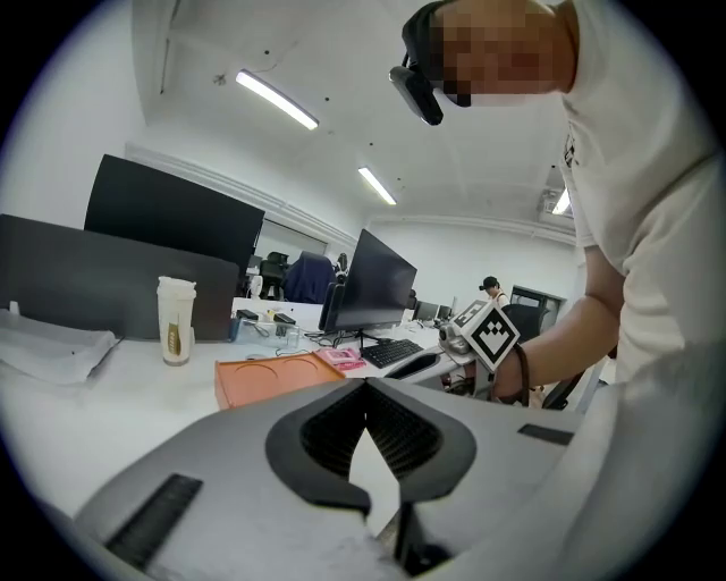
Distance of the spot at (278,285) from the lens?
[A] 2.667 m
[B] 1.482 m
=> A
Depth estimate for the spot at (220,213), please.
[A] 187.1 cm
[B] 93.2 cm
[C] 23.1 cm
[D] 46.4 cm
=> D
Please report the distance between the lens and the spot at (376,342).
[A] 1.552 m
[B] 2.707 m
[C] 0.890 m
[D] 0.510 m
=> C
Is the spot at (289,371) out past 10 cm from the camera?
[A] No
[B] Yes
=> B
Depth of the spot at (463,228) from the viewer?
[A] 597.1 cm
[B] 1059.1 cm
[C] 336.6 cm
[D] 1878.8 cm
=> C
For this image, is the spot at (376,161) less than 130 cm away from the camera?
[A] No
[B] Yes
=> A
